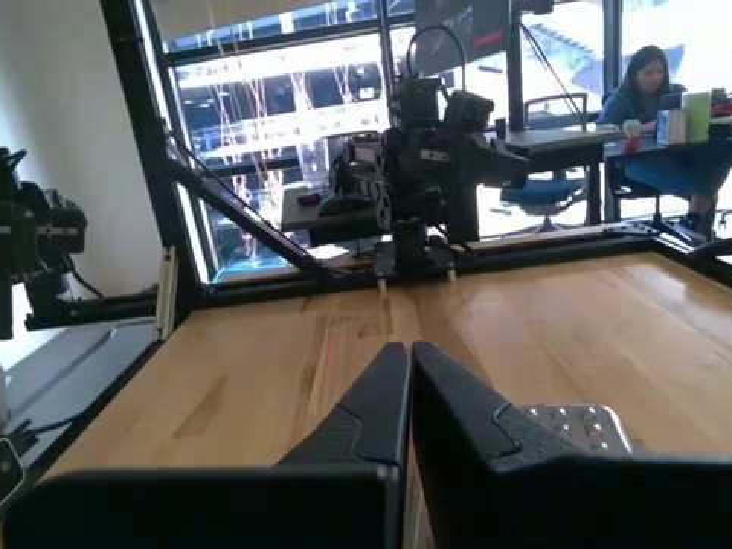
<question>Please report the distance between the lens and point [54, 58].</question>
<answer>About 2.80 m from the camera.</answer>
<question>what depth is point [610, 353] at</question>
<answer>0.49 m from the camera.</answer>
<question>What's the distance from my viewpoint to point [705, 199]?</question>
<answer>2.58 m or so.</answer>
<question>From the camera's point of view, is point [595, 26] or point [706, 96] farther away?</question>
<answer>Point [595, 26] is further away.</answer>
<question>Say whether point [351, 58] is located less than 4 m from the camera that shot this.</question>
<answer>yes</answer>
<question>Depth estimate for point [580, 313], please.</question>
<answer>I'd say 0.58 m.</answer>
